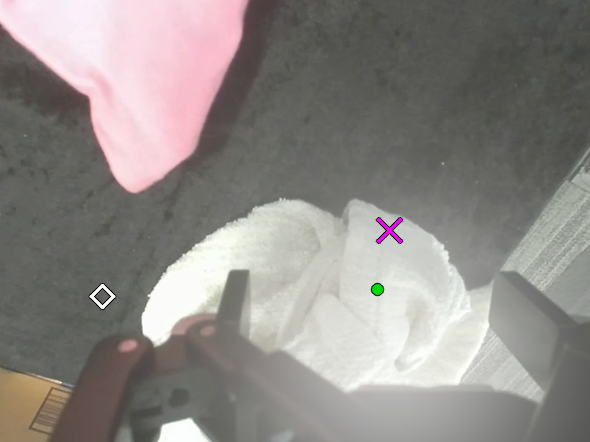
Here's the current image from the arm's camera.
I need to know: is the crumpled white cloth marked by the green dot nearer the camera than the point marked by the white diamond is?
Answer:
Yes.
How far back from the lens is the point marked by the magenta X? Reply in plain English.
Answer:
16.7 cm, roughly.
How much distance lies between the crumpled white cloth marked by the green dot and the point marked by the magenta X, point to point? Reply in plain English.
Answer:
They're about 2.7 cm apart.
